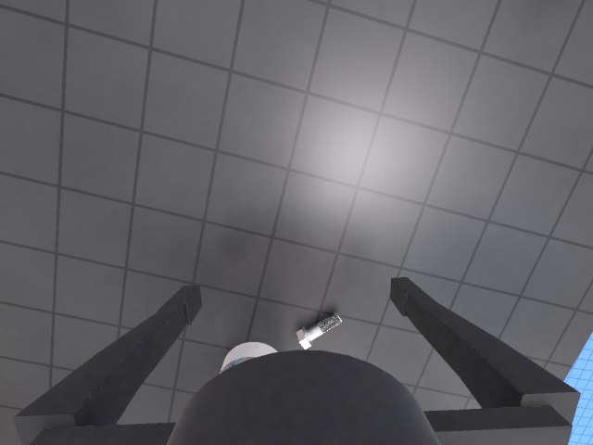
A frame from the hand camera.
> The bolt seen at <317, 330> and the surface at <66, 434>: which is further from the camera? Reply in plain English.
It would be the bolt seen at <317, 330>.
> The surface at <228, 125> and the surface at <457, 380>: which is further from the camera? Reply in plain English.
It would be the surface at <457, 380>.
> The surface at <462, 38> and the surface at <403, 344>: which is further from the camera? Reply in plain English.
It would be the surface at <403, 344>.
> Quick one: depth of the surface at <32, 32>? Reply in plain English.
Maybe 13.9 cm.
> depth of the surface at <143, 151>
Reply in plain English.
Estimated at 15.4 cm.
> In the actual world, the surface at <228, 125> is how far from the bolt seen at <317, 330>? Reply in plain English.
Looks like 14.7 cm.
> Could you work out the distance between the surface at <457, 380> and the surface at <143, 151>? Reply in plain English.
roughly 28.1 cm
